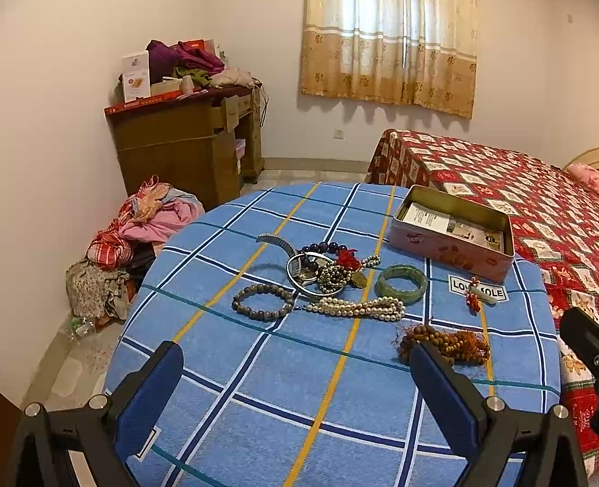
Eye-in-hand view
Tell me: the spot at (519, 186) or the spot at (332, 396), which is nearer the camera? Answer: The closer one is the spot at (332, 396).
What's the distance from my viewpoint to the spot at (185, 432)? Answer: Approximately 16.5 cm.
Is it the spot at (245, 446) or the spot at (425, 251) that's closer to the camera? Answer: The spot at (245, 446) is the nearer one.
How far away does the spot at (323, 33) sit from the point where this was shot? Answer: It's 166.8 cm away.
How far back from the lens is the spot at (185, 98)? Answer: Somewhere near 102.7 cm.
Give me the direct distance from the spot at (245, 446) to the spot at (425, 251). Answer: Estimated: 34.4 cm.
